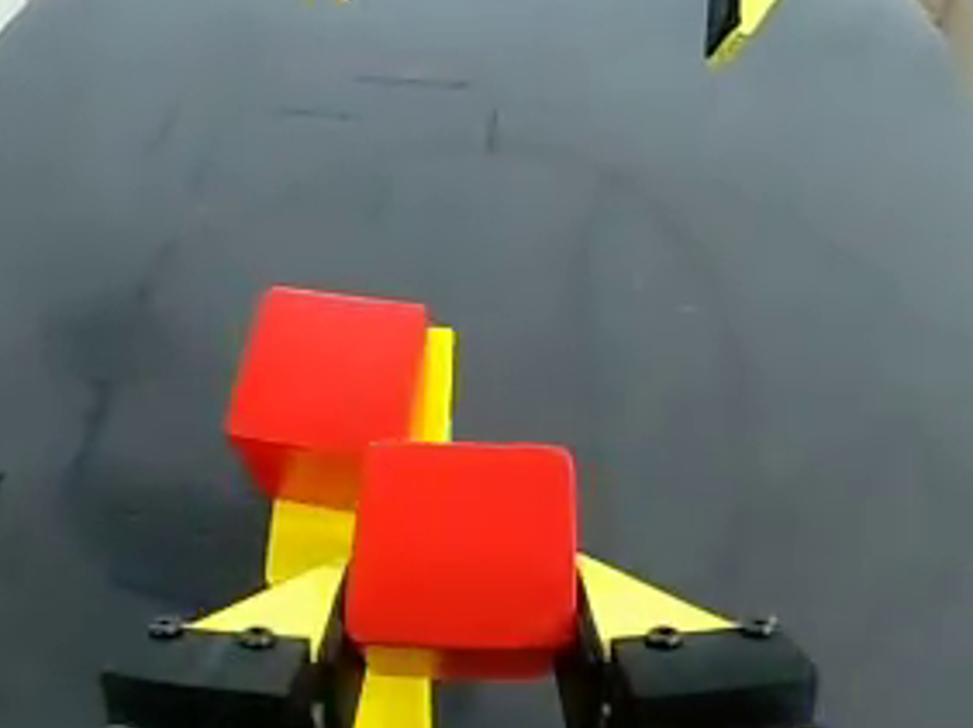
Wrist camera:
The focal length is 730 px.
The red cube near (336, 360) width? Reply in plain English. Answer: To grasp the red cube near (336, 360), the gripper must open about 3.0 cm.
